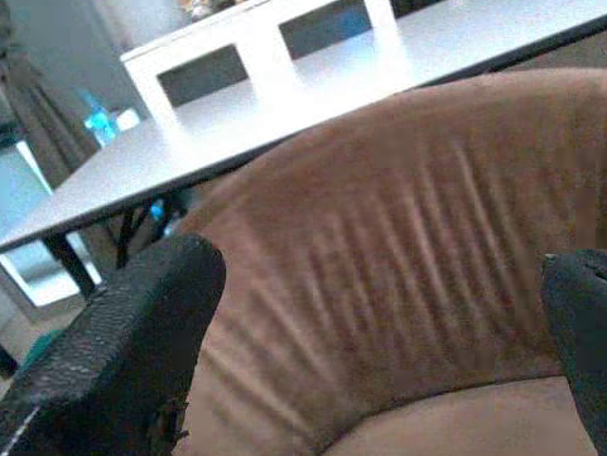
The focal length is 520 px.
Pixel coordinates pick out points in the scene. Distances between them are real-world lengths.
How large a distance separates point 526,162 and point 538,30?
276 mm

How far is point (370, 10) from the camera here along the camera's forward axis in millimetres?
1280

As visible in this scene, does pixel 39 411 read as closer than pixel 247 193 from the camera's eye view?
Yes

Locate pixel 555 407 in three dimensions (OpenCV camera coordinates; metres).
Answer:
(0.301, 0.214, 0.587)

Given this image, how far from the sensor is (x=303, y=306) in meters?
0.646

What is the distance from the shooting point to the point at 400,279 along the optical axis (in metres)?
0.628

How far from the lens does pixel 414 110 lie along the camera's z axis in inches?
25.19

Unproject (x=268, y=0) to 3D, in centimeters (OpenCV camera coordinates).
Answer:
(-8.5, -56.3, 127.3)

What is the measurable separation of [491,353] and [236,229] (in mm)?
357

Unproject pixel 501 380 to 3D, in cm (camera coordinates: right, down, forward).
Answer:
(25.7, 19.8, 64.3)

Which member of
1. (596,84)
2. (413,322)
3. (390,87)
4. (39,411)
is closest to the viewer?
(39,411)

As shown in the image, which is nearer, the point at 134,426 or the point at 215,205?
the point at 134,426

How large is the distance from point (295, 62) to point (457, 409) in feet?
2.909

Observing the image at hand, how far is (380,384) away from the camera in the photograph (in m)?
0.669

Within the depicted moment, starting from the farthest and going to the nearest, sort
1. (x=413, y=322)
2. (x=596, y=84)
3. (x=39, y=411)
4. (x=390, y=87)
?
1. (x=390, y=87)
2. (x=413, y=322)
3. (x=596, y=84)
4. (x=39, y=411)

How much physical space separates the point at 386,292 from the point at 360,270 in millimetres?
42

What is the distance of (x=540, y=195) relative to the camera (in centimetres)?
56.4

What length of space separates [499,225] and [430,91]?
0.196 metres

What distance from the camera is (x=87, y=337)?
0.066m

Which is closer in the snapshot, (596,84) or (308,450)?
(596,84)

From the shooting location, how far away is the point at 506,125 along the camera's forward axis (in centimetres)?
58.1

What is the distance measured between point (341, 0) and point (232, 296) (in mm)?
935

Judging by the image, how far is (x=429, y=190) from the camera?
0.614m
